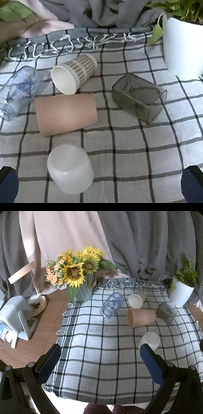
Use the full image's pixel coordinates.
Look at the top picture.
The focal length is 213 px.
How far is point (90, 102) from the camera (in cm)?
38.2
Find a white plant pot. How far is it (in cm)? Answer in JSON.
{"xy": [190, 46], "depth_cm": 40.9}
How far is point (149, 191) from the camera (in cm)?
31.7
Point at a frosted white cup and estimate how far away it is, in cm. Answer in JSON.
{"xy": [70, 167], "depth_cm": 29.0}
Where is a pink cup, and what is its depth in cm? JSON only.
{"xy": [65, 113], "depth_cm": 37.0}
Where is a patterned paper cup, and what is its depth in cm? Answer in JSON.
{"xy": [73, 73], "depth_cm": 43.8}
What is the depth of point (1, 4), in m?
0.463
